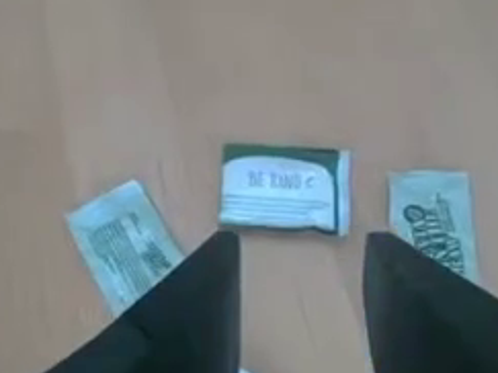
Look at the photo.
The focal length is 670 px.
### Can u tell how long the Truvia packet at 285,185 is
52 mm

